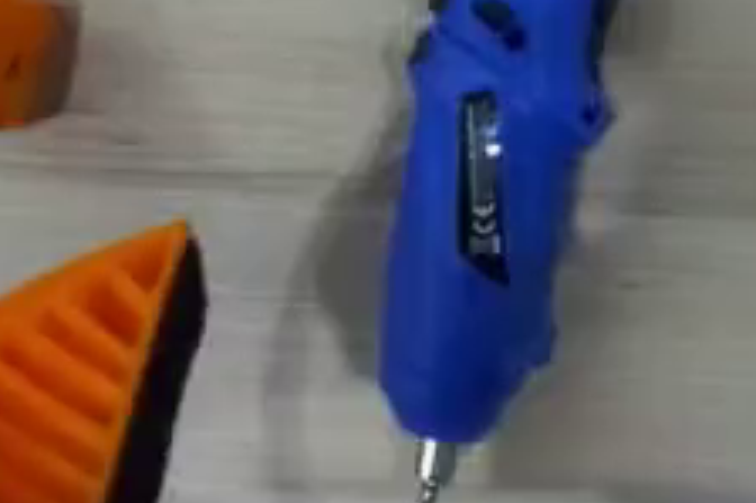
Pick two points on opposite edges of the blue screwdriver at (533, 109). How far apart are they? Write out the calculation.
Actual span: about 5.4 cm
Endpoints: (412, 95), (610, 119)
Span in the image = sqrt((610 - 412)^2 + (119 - 95)^2) = 199 px
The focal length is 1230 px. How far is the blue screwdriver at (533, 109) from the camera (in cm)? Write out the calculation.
Depth = focal length * actual span / span in the image = 1230 * 5.4 / 199 = 33.4 cm
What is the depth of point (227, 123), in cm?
36.7
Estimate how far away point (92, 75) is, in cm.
36.7
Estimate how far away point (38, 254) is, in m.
0.37
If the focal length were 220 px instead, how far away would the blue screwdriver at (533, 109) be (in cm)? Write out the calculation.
Depth = focal length * actual span / span in the image = 220 * 5.4 / 199 = 6.0 cm
